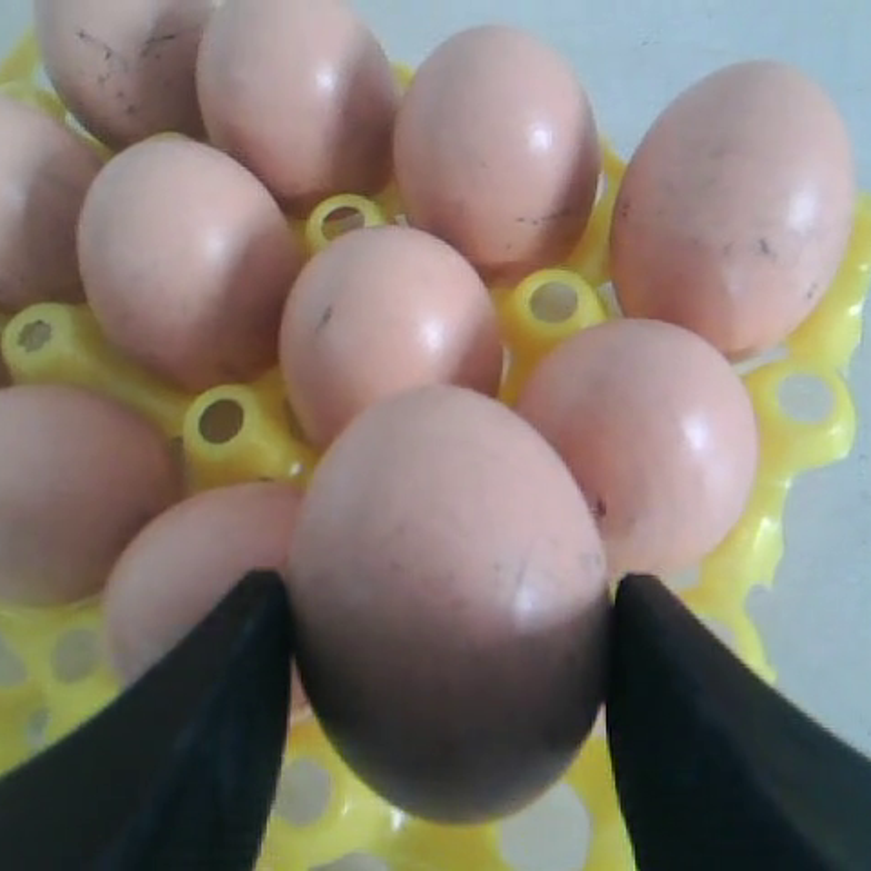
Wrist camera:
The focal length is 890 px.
Operator: Can you tell me the distance from the gripper's fingers to the held egg at pixel (449, 527)? Measure in cm.
Robot: 3 cm
